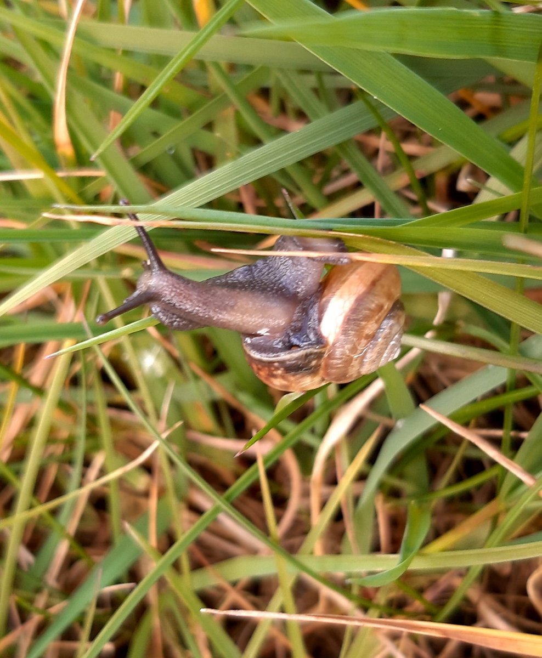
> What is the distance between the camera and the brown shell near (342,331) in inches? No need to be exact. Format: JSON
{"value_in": 3}
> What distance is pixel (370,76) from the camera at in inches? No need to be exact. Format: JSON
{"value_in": 3}
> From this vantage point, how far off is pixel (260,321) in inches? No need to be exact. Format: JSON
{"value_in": 4}
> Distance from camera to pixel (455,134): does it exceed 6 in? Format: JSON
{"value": false}
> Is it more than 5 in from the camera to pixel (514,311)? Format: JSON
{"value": false}
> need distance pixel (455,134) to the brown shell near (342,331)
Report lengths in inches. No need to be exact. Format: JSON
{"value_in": 1}
